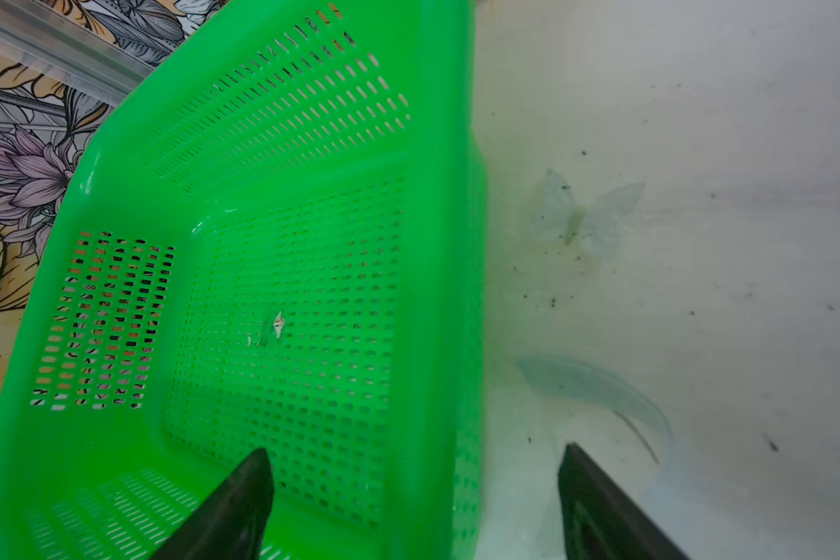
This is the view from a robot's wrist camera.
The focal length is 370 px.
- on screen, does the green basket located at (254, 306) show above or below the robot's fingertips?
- above
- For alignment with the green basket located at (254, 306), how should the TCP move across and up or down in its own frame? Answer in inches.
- 4.5 in left; 2.6 in down
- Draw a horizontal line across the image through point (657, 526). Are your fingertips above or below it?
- above
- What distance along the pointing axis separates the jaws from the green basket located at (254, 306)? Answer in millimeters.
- 165 mm
